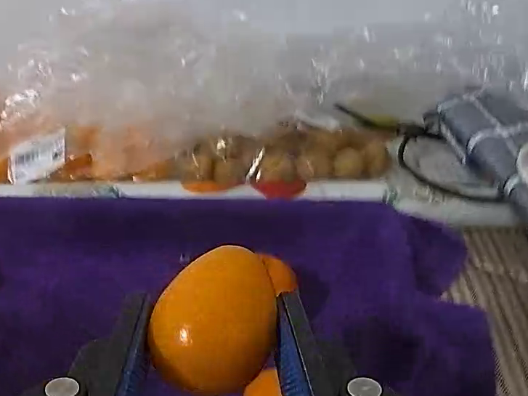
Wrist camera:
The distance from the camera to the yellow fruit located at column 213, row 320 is 0.098 m.
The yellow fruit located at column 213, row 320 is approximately 0.030 m in width.
